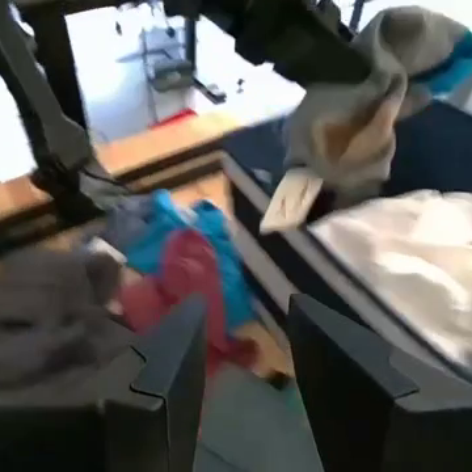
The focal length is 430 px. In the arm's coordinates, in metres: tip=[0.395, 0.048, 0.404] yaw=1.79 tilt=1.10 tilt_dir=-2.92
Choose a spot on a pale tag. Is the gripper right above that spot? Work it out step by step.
Pale tag: at (287, 202)
Where the gripper would land: below the picture
Offset right in the picture ≈ 0.037 m
Offset up in the picture ≈ 0.136 m
Picture right, in the arm's axes = (cos(yaw), sin(yaw)) = (cos(1.79), sin(1.79)) = (-0.217, 0.976)
Picture up, in the arm's axes = (-sin(yaw), cos(yaw)) = (-0.976, -0.217)
Move = offset right × picture right + offset up × picture up = 0.037 × (-0.217, 0.976) + 0.136 × (-0.976, -0.217) = (-0.141, 0.007) m
New position = tip + move = (0.395, 0.048) + (-0.141, 0.007) = (0.254, 0.055) m
Length of the move = √((-0.141)² + 0.007²) = 0.141 m
Lined up (within 0.02 m)? 0.141 ≥ 0.02, so no
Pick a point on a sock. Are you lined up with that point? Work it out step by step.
Sock: at (359, 105)
Where the gripper would land: below the picture
Offset right in the picture ≈ 0.072 m
Offset up in the picture ≈ 0.155 m
Picture right, in the arm's axes = (cos(yaw), sin(yaw)) = (cos(1.79), sin(1.79)) = (-0.217, 0.976)
Picture up, in the arm's axes = (-sin(yaw), cos(yaw)) = (-0.976, -0.217)
Move = offset right × picture right + offset up × picture up = 0.072 × (-0.217, 0.976) + 0.155 × (-0.976, -0.217) = (-0.167, 0.037) m
New position = tip + move = (0.395, 0.048) + (-0.167, 0.037) = (0.228, 0.085) m
Length of the move = √((-0.167)² + 0.037²) = 0.171 m
Lined up (within 0.02 m)? 0.171 ≥ 0.02, so no
